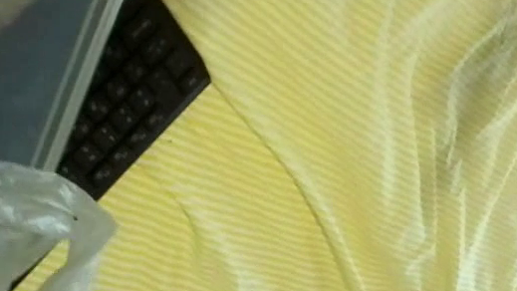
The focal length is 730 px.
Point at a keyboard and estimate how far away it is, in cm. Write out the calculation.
Position in the image: (151, 78)
Opposite edges: (103, 194), (175, 21)
Size in the image = √((175 − 103)² + (194 − 21)²) = 187 px
Physical size ≈ 13.0 cm
Depth = focal length × physical size / size in the image = 730 × 13.0 / 187 = 50.7 cm
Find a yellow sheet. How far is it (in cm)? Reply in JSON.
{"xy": [426, 155], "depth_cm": 74.4}
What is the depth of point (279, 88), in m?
0.598
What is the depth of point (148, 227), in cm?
58.3
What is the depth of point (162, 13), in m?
0.498
